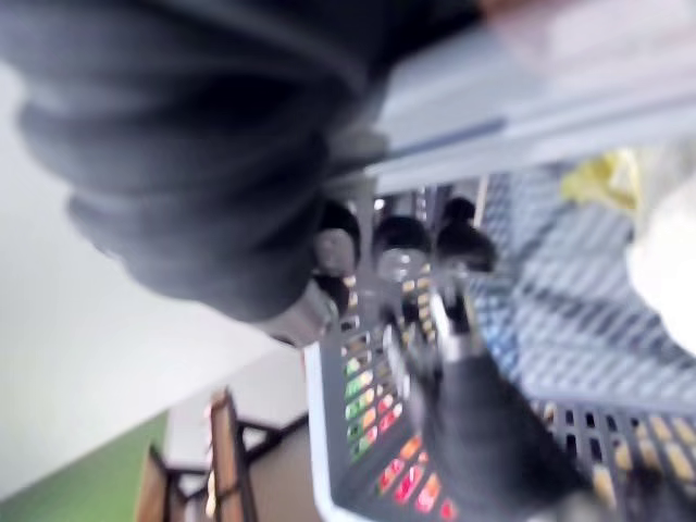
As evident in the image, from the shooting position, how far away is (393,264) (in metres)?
0.097

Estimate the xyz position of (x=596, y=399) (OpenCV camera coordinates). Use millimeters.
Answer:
(220, 108, 280)

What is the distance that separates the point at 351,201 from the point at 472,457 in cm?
10.9

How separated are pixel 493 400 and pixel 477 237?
7.4 centimetres

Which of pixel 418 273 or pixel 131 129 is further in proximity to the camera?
pixel 418 273

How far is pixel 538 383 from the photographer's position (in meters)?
0.306

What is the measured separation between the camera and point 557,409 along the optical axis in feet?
0.951

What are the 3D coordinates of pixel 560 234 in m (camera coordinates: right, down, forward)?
(0.190, -0.034, 0.281)

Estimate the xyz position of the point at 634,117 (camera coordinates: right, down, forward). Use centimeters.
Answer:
(5.1, -2.7, 5.6)

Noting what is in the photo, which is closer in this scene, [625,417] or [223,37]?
[223,37]

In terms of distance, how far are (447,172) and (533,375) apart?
30.9 cm

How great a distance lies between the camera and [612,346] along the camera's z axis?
0.892 feet

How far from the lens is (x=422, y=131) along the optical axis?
6.7 cm

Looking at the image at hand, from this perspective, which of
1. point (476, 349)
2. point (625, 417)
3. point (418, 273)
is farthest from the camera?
point (625, 417)

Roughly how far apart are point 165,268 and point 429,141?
0.194ft

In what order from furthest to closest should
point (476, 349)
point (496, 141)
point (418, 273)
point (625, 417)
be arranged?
point (625, 417)
point (476, 349)
point (418, 273)
point (496, 141)

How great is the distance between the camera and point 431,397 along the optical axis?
0.507 feet

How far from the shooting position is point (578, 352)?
0.286 m

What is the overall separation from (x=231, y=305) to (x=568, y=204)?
0.990 feet

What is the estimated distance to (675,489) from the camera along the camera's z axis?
169mm

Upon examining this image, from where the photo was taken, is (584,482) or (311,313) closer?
(311,313)

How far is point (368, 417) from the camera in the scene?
27.7cm

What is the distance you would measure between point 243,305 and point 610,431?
1.016 feet
